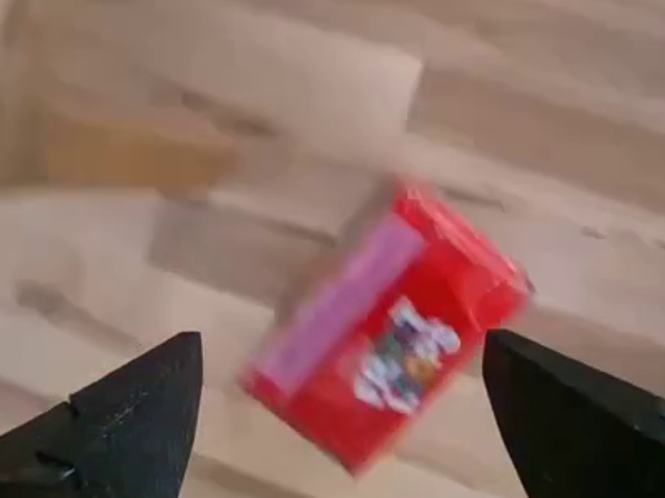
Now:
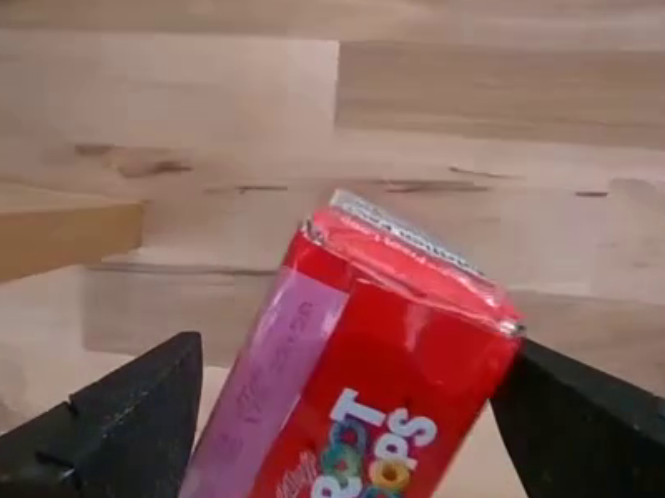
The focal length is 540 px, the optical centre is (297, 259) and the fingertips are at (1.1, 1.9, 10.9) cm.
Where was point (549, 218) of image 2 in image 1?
[557, 245]
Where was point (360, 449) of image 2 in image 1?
[405, 347]
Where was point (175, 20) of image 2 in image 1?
[292, 7]
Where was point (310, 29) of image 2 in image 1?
[401, 43]
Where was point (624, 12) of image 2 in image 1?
[652, 97]
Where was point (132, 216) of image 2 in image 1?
[216, 161]
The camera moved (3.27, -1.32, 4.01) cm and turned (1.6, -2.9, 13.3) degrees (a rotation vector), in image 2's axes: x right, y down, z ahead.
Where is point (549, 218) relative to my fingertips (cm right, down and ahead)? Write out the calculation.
Same point in image 1: (557, 245)
Lens distortion: small
Corrected for the turn = (557, 245) rotated by (-1.6, 2.9, -13.3) degrees = (582, 196)
Parallax in x = 582 − 549 = 33 px
Pixels from centre = 582 − 297 = 285 px
Depth = (focal length × move right − pixels from centre × move ahead) ÷ parallax = (540 × 3.27 − 285 × 4.01) ÷ 33 = (1765.8 − 1142.85) ÷ 33 = 622.95 ÷ 33 = 18.9 cm
Right of the camera = (x − centre x) × depth ÷ focal length = (549 − 297) × 18.9 ÷ 540 = 8.8 cm
Down from the camera = (y − centre y) × depth ÷ focal length = (218 − 259) × 18.9 ÷ 540 = -1.4 cm
Offset = (right, down, depth) − fingertips = (8.8, -1.4, 18.9) − (1.1, 1.9, 10.9) = (7.7, -3.3, 8.0) cm
Between the fingers? no
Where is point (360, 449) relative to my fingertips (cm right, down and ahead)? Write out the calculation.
Same point in image 1: (405, 347)
Lens distortion: small
Corrected for the turn = (405, 347) rotated by (-1.6, 2.9, -13.3) degrees = (454, 333)
Parallax in y = 333 − 449 = -116 px
Pixels from centre = 333 − 259 = 74 px
Depth = (focal length × move down − pixels from centre × move ahead) ÷ parallax = (540 × (-1.32) − 74 × 4.01) ÷ (-116) = (-712.8 − 296.74) ÷ (-116) = -1009.54 ÷ (-116) = 8.7 cm
Right of the camera = (x − centre x) × depth ÷ focal length = (360 − 297) × 8.7 ÷ 540 = 1.0 cm
Down from the camera = (y − centre y) × depth ÷ focal length = (449 − 259) × 8.7 ÷ 540 = 3.1 cm
Offset = (right, down, depth) − fingertips = (1.0, 3.1, 8.7) − (1.1, 1.9, 10.9) = (-0.1, 1.2, -2.2) cm
Between the fingers? yes
